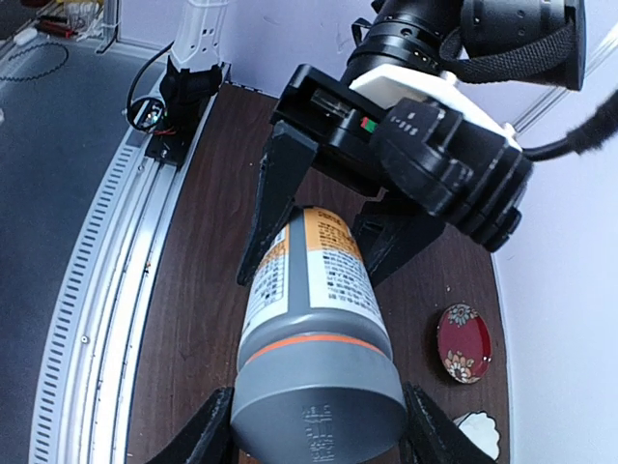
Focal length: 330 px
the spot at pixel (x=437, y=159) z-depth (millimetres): 65
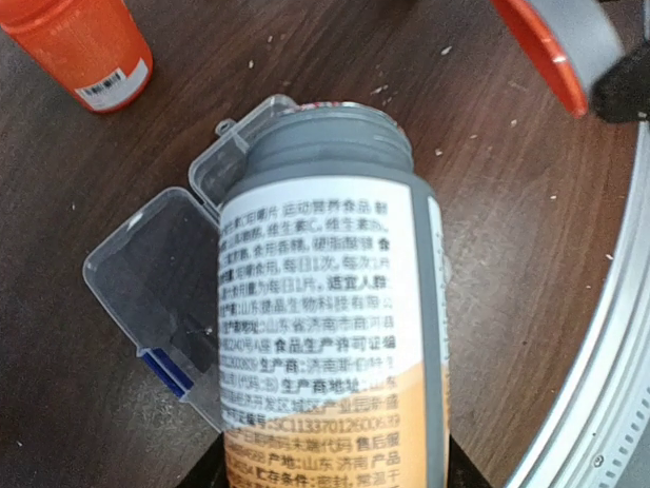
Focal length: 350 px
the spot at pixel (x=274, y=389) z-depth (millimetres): 53
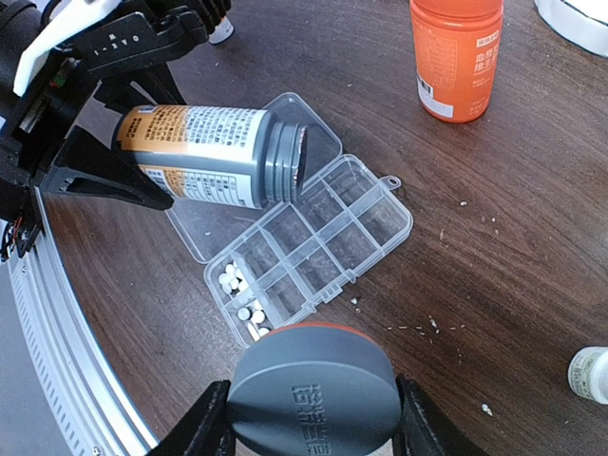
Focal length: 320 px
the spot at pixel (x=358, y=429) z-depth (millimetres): 78
